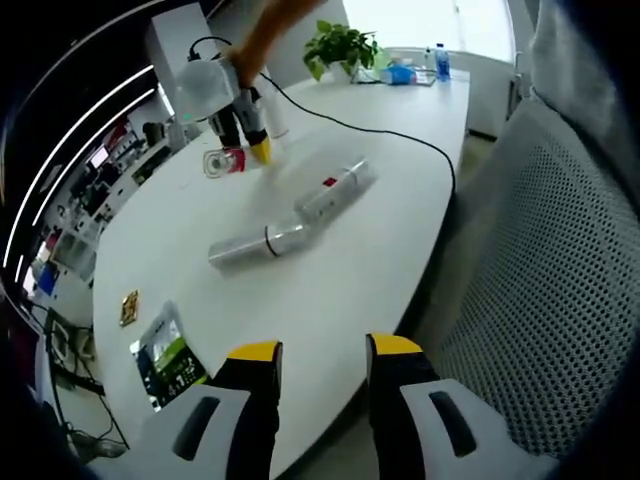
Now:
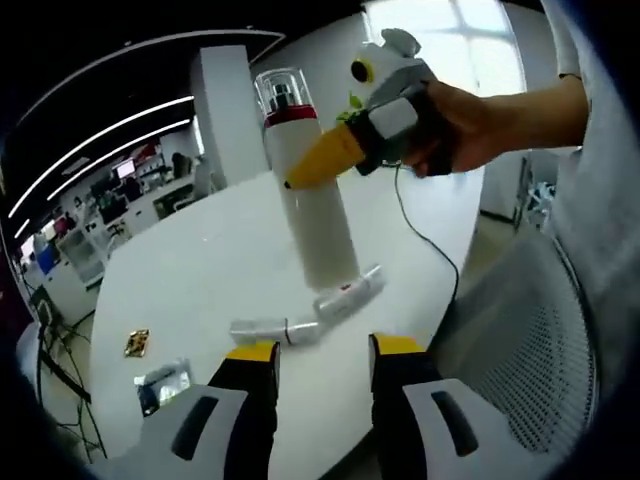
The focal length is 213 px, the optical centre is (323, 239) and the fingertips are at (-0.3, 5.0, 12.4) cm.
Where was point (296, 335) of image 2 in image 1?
[280, 243]
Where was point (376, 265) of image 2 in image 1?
[362, 158]
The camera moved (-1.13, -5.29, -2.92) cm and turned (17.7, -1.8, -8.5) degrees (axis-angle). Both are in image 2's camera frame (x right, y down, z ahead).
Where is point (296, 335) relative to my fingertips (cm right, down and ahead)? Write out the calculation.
Match in image 1: (280, 243)
Lens distortion: too large to triangulate
Depth by eye ~ 24.1 cm
Right of the camera ~ -3.3 cm
Down from the camera ~ 11.7 cm
Offset = (right, down, depth) - fingertips = (-3.3, 11.7, 24.1) - (-0.3, 5.0, 12.4) = (-3.0, 6.7, 11.7) cm
If I closed now, would that point be between the fingertips? no
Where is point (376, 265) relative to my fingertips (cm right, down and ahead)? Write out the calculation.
Match in image 1: (362, 158)
Lens distortion: too large to triangulate
Depth by eye ~ 32.2 cm
Right of the camera ~ 8.2 cm
Down from the camera ~ 4.0 cm
Offset = (right, down, depth) - fingertips = (8.2, 4.0, 32.2) - (-0.3, 5.0, 12.4) = (8.5, -1.0, 19.8) cm
If I closed now, would that point be between the fingertips? no
